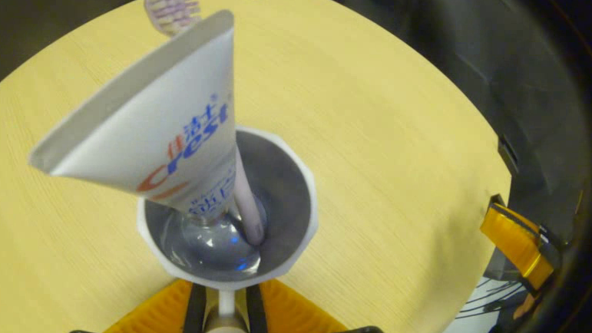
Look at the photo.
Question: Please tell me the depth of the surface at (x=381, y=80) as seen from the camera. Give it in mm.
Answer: 306 mm

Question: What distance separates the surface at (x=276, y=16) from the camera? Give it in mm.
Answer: 349 mm

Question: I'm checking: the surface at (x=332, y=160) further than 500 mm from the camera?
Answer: no

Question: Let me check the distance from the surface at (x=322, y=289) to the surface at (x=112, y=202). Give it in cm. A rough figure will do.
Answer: 23 cm

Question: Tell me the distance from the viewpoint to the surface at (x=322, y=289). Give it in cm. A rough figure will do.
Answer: 21 cm

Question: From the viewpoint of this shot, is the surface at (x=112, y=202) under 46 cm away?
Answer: yes

